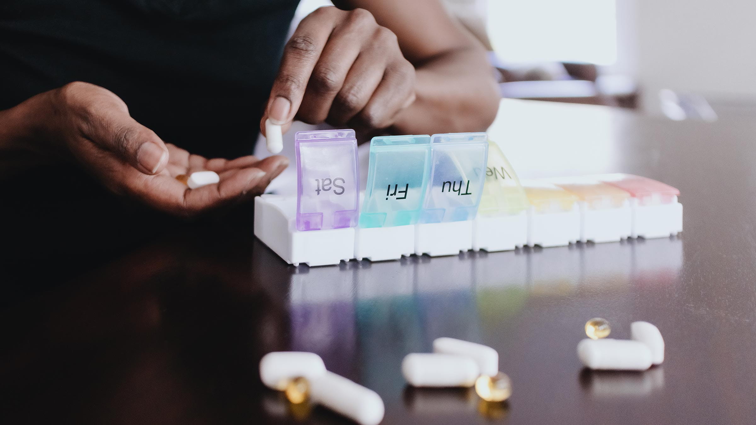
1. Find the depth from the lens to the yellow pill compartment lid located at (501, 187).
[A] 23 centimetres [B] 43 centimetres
B
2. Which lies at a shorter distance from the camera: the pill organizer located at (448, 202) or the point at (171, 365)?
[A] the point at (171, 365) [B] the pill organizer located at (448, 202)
A
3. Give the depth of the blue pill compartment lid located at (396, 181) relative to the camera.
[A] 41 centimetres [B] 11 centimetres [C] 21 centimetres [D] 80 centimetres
A
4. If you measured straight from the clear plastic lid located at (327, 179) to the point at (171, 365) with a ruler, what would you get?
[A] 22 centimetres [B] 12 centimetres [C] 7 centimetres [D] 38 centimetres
B
